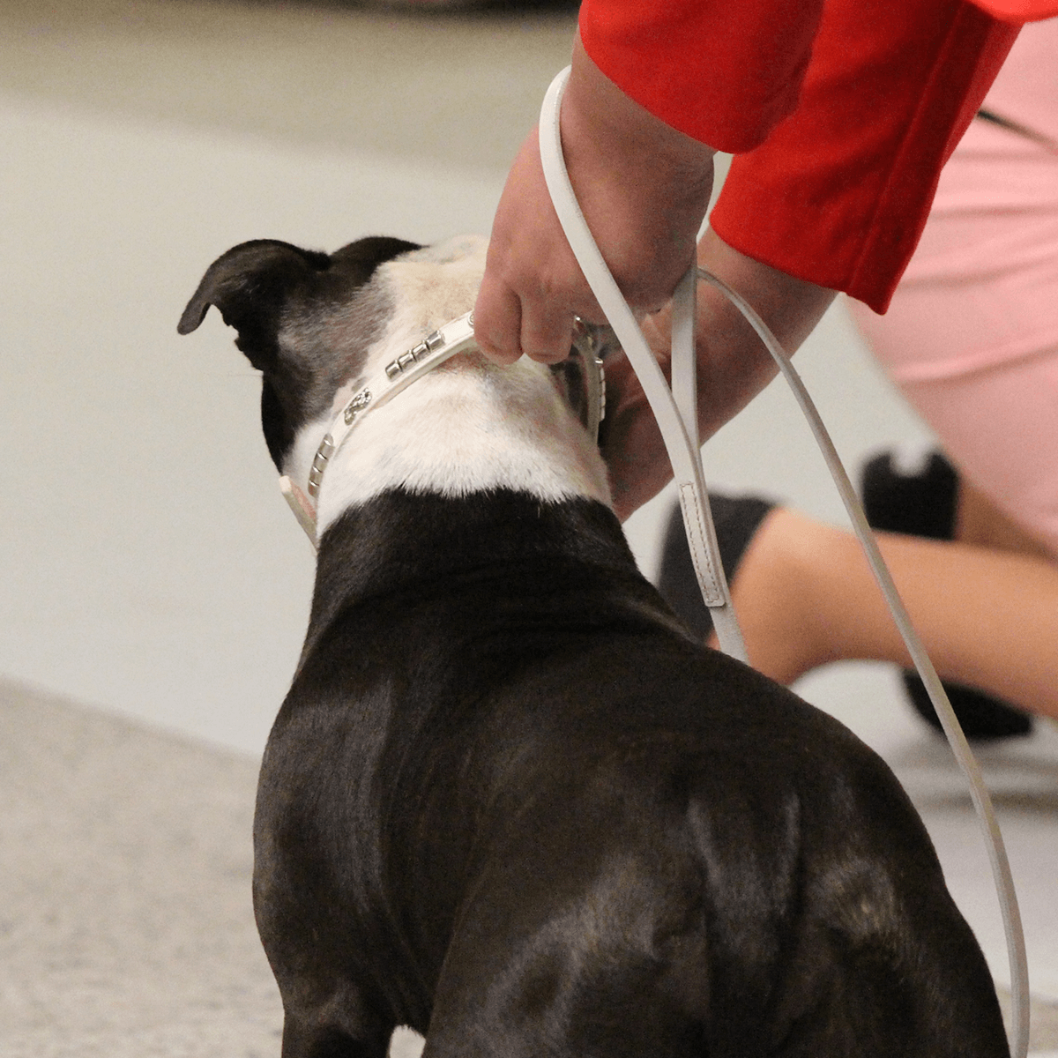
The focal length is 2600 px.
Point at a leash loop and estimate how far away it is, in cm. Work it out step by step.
Position in the image: (650, 376)
Edges: (548, 89), (742, 660)
Apparent size = sqrt((742 - 548)^2 + (660 - 89)^2) = 603 px
True size ≈ 23.1 cm
Distance = focal length * true size / apparent size = 2600 * 23.1 / 603 = 99.6 cm
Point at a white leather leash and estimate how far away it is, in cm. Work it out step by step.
Position in the image: (703, 518)
Edges: (540, 118), (1021, 1052)
Apparent size = sqrt((1021 - 540)^2 + (1052 - 118)^2) = 1051 px
True size ≈ 40.8 cm
Distance = focal length * true size / apparent size = 2600 * 40.8 / 1051 = 100.9 cm
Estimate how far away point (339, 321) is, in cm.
108.4
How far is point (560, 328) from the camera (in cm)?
99.6
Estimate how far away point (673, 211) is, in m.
0.975
